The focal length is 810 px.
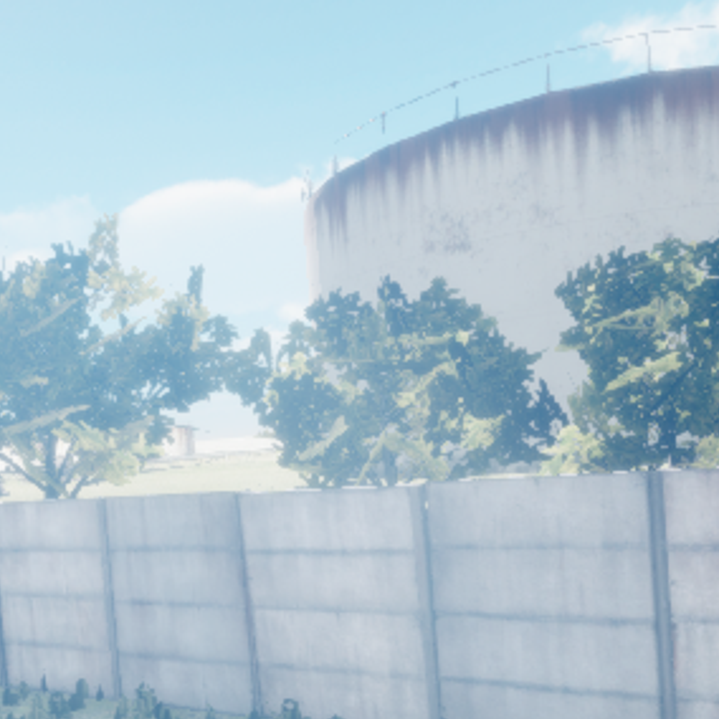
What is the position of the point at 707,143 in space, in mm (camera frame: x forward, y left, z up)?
(74379, -26042, 15991)

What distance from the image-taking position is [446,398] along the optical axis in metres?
18.4

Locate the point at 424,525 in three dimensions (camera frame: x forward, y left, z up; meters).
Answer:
(11.57, -0.85, -2.37)

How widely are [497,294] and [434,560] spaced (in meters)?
64.7

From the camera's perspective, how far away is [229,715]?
41.5 ft

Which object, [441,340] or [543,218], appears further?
[543,218]

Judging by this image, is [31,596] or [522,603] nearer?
[522,603]

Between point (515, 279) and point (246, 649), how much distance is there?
6456 cm

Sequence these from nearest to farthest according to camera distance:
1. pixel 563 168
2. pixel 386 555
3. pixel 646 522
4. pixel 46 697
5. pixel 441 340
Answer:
pixel 646 522 → pixel 386 555 → pixel 46 697 → pixel 441 340 → pixel 563 168

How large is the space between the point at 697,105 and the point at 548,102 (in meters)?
11.0

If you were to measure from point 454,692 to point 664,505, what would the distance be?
374 centimetres

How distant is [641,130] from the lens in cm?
7390

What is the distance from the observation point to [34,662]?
1420 cm

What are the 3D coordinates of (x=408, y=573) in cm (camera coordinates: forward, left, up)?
(1163, -67, -309)

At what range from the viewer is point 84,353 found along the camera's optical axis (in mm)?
15386

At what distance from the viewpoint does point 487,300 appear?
75.3 metres

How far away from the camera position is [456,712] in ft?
37.5

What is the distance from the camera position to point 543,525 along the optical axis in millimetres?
11236

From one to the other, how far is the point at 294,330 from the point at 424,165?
6138 cm

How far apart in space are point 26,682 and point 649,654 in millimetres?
10916

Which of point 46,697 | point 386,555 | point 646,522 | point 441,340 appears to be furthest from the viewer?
point 441,340

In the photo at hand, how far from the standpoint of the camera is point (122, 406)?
15.4 m

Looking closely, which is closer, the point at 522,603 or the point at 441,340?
the point at 522,603
